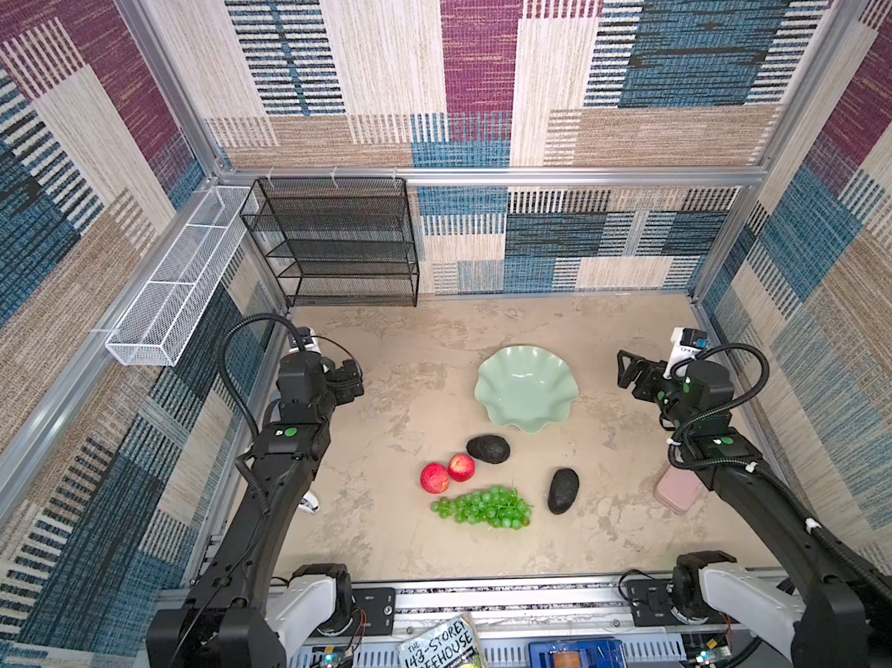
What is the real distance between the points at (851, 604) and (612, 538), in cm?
45.6
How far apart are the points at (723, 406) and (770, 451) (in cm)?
52.3
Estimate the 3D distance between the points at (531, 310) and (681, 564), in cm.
69.2
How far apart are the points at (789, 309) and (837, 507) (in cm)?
39.4
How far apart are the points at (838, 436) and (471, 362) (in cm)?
74.9
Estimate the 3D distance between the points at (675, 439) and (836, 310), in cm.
44.9
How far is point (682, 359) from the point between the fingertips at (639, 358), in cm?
11.9
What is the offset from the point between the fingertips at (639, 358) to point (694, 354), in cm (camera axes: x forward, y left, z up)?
-13.2, -4.1, 1.1
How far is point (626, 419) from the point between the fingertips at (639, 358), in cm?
21.4
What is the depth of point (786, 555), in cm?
48.0
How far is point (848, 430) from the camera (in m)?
0.78
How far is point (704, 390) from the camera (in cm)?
61.6
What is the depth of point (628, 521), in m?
0.85
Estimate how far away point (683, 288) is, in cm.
127.8
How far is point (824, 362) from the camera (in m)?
0.83
